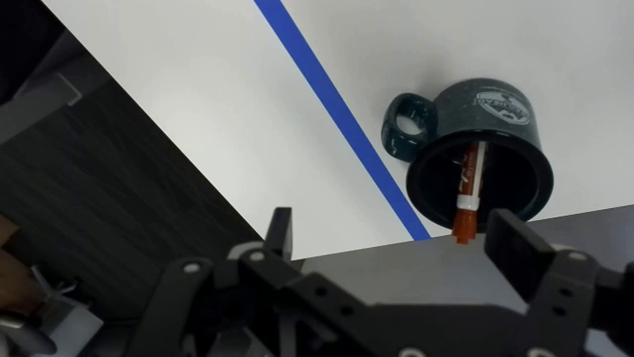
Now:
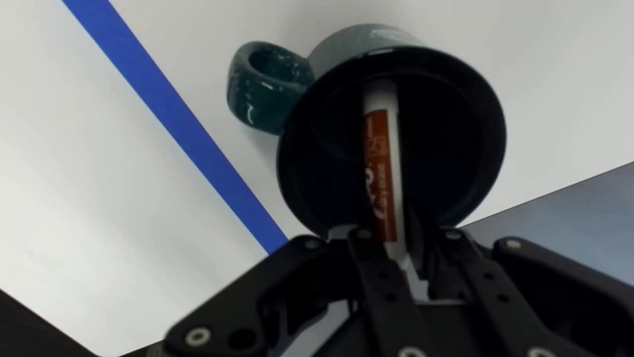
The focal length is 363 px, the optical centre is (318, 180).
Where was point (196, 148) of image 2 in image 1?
[356, 145]
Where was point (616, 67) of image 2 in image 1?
out of view
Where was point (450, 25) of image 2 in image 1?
[549, 81]
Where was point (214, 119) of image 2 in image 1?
[369, 129]
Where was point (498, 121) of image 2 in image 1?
[547, 174]
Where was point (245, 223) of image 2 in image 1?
[382, 193]
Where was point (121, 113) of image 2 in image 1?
[313, 122]
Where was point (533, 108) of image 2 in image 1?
[622, 141]
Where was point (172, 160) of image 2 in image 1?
[340, 150]
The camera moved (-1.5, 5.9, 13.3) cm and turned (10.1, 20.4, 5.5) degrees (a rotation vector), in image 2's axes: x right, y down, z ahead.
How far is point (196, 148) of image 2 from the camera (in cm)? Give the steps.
Same point in image 1: (356, 145)
Lens distortion: small
Corrected for the turn = (356, 145) rotated by (-10.1, -20.4, -5.5) degrees = (224, 213)
Parallax in y = 213 - 148 = 65 px
Pixels from centre = 213 - 180 = 33 px
Depth = (focal length × move down - pixels from centre × move ahead) / parallax = (363 × 5.9 - 33 × 13.3) / 65 = (2141.7 - 438.9) / 65 = 1702.8 / 65 = 26.2 cm
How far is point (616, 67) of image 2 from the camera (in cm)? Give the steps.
Same point in image 1: out of view, so can't triangulate
Depth ≈ 23.5 cm
